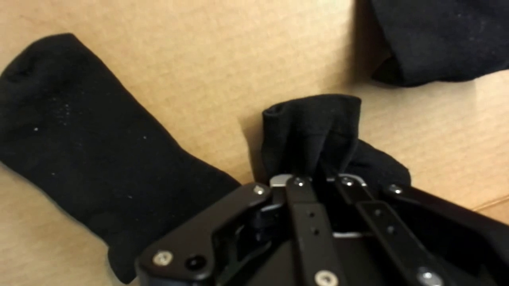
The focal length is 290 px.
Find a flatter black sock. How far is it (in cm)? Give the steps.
Pixel: (107, 155)
Opposite edges: (50, 198), (142, 106)
Apparent span = sqrt((142 - 50)^2 + (198 - 106)^2) = 130 px
Physical span: about 7.2 cm
Distance from the camera = focal length * physical span / apparent span = 290 * 7.2 / 130 = 16.1 cm
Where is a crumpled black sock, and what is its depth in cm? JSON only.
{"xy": [312, 126], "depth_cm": 14.5}
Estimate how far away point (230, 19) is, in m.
0.161
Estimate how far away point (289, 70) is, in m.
0.170
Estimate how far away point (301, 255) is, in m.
0.076
